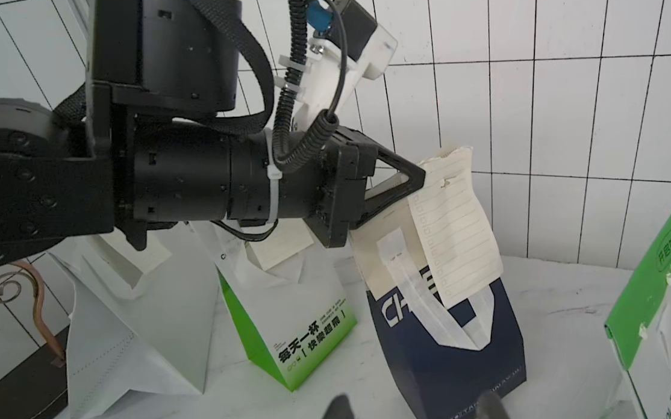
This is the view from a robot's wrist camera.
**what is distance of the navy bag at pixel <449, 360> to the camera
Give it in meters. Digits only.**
0.385

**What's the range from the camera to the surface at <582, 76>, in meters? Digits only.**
0.450

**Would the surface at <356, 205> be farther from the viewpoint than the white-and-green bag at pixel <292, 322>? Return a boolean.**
false

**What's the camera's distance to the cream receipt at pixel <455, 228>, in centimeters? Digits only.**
35.7

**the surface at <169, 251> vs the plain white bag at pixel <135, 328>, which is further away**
surface at <169, 251>

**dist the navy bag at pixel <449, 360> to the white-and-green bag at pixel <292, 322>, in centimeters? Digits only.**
20.7

